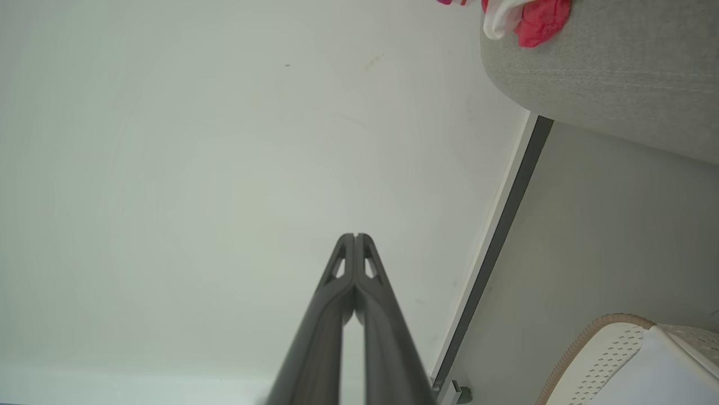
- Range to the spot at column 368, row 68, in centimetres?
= 53.5
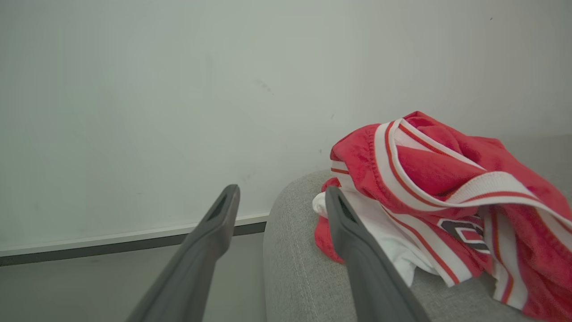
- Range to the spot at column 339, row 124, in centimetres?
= 53.7
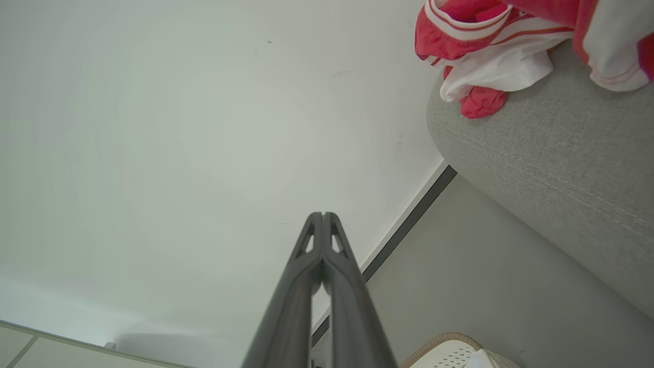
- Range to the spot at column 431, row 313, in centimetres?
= 61.8
